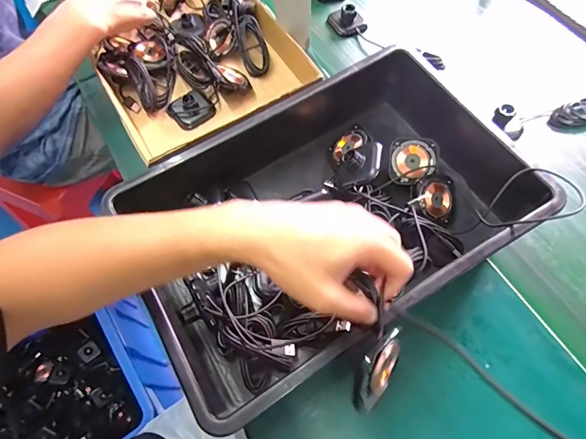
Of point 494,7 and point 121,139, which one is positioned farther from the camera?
point 494,7

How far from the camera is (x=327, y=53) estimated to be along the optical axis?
602mm

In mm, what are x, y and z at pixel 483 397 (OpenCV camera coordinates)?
(201, 188, 388)

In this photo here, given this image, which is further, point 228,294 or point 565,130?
point 565,130

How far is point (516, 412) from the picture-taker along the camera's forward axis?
37.0 centimetres

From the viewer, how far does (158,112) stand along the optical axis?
55.6cm

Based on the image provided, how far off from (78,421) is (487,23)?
4.265ft

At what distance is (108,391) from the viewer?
0.999 metres

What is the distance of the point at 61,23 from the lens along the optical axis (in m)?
0.452

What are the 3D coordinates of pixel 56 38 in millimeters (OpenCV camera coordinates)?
(-287, -219, 456)

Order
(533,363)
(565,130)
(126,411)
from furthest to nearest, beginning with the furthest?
(126,411)
(565,130)
(533,363)

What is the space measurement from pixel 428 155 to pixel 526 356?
253mm

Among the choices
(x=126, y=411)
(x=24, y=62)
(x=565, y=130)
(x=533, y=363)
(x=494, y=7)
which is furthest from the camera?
(x=126, y=411)

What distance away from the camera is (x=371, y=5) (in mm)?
671

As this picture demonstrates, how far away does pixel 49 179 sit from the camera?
31.72 inches

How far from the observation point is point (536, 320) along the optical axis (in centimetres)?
42.2

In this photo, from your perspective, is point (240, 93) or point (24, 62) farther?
point (240, 93)

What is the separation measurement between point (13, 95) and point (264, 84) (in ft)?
1.056

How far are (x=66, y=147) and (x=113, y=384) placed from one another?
652 mm

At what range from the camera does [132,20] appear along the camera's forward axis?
1.689ft

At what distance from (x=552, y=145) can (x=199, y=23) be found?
56.3 cm

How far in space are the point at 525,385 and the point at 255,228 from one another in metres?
0.334

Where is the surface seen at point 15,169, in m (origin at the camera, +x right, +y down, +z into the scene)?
(-0.560, -0.100, 0.751)
